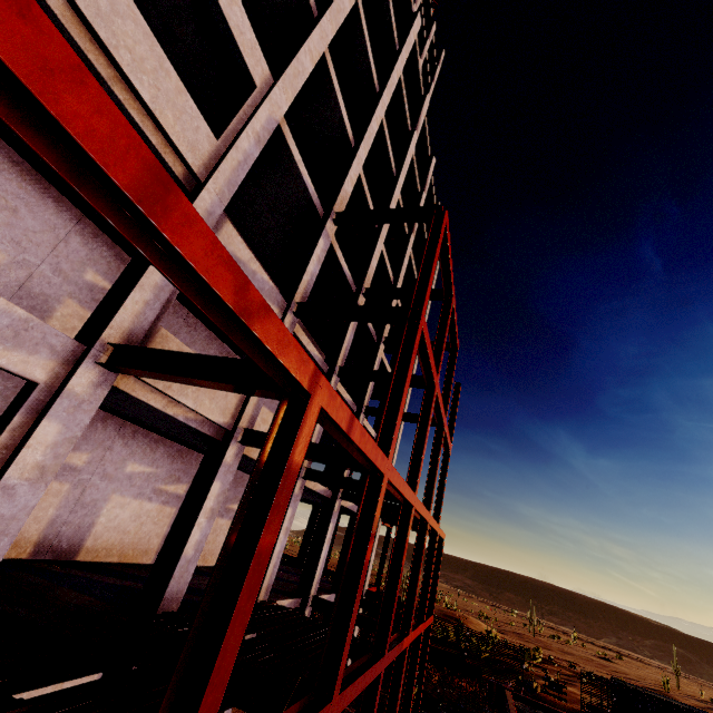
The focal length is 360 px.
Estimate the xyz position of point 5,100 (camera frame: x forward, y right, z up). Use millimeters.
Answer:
(1741, -1717, 1249)

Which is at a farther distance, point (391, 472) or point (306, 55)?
point (306, 55)

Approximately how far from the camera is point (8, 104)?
69.0 inches

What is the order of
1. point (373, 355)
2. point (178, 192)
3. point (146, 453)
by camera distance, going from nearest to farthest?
point (178, 192), point (146, 453), point (373, 355)

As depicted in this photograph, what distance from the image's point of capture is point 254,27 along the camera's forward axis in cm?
1141

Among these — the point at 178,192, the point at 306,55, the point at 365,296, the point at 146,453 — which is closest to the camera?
the point at 178,192

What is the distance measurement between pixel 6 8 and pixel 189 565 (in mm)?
9090

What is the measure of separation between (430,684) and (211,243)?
28.4 metres

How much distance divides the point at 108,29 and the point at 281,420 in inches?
259

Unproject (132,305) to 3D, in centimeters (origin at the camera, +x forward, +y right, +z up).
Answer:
(608, -383, 86)

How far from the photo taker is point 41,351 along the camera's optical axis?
5.08 m

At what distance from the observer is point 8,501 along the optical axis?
477 centimetres

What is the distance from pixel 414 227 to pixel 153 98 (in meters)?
18.5

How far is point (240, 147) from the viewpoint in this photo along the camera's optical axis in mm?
8039

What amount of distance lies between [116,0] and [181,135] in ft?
6.10

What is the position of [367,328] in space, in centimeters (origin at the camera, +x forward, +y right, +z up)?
(1783, 53, 142)

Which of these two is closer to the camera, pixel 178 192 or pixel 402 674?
pixel 178 192

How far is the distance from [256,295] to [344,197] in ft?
37.4

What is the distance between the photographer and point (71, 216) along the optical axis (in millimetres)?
8742

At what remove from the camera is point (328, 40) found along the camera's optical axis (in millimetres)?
11039

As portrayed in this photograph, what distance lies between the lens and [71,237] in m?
8.79

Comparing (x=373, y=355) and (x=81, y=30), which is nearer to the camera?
(x=81, y=30)

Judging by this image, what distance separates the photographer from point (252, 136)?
8367mm
